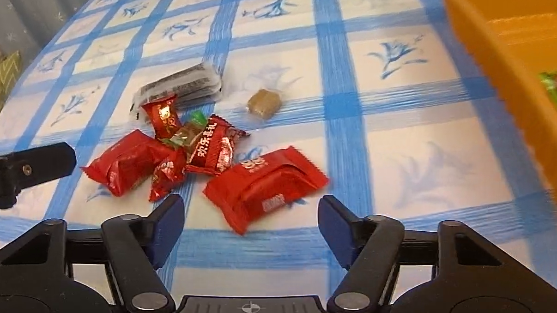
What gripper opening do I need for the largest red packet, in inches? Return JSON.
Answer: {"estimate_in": 1.3}
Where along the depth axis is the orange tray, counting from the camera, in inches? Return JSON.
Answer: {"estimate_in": 7.1}
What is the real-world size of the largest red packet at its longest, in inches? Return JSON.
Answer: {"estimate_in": 2.5}
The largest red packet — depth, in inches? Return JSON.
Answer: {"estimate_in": 7.8}
